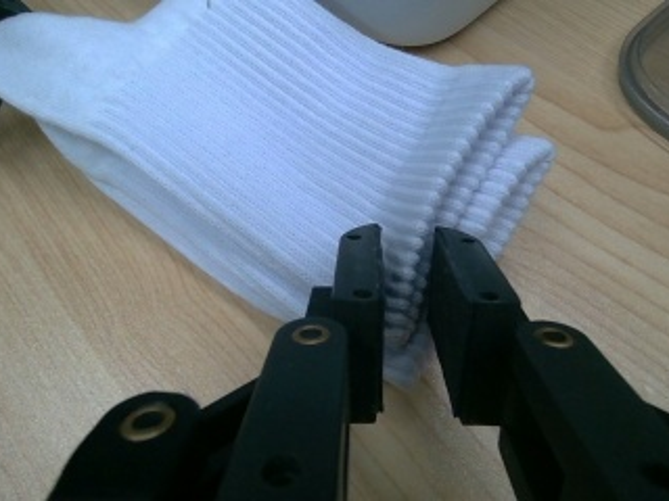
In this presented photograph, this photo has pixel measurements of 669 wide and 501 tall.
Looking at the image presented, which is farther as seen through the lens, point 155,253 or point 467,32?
point 467,32

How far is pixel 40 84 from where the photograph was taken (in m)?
0.128

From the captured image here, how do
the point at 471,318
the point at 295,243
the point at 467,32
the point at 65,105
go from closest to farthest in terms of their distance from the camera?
1. the point at 471,318
2. the point at 295,243
3. the point at 65,105
4. the point at 467,32

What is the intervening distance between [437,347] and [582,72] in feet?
0.440

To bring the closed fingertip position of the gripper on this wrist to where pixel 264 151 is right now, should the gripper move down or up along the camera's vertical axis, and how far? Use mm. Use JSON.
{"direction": "up", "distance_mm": 34}

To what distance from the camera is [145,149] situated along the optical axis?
0.117 m

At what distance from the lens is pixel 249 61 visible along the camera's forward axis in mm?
145

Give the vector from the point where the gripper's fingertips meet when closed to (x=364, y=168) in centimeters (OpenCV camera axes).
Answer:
(-0.9, -2.9, 1.2)

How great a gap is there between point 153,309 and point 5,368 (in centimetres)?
3.8

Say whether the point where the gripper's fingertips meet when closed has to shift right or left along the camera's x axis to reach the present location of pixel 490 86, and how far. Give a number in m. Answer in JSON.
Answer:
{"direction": "right", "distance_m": 0.024}

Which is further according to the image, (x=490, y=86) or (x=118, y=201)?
(x=118, y=201)

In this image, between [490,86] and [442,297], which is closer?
[442,297]

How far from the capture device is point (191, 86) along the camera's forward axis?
13.8 cm

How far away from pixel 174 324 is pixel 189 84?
71 mm

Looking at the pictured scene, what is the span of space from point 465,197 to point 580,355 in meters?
0.055

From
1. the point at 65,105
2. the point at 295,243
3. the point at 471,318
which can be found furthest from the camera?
the point at 65,105

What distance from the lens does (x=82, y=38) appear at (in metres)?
0.139

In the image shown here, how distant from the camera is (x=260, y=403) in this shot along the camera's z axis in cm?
5.6

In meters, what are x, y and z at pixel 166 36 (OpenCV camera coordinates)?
(-0.053, -0.068, 0.147)

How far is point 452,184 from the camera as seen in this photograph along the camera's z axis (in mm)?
109

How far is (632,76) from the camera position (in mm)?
155

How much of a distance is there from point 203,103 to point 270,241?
53 mm

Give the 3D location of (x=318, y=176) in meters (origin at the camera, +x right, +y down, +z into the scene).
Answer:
(-0.004, -0.020, 0.124)

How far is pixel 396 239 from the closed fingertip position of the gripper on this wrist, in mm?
12

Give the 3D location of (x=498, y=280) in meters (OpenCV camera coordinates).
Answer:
(0.028, 0.005, 0.076)

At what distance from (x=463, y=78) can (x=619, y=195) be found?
6.2 cm

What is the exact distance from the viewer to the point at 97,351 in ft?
0.402
